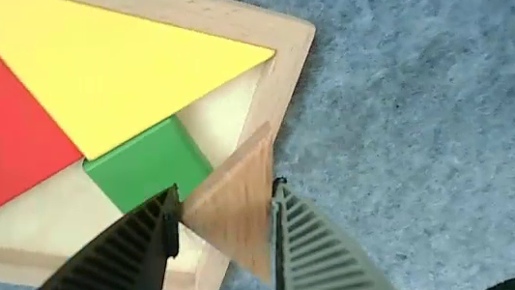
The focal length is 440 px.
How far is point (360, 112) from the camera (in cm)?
15.2
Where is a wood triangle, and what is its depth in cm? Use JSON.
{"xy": [238, 218], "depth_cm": 12.1}
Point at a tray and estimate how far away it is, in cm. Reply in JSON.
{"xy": [287, 69], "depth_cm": 13.4}
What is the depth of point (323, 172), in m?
0.164
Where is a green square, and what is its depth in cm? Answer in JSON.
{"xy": [150, 162], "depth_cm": 14.6}
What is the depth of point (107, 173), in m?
0.147
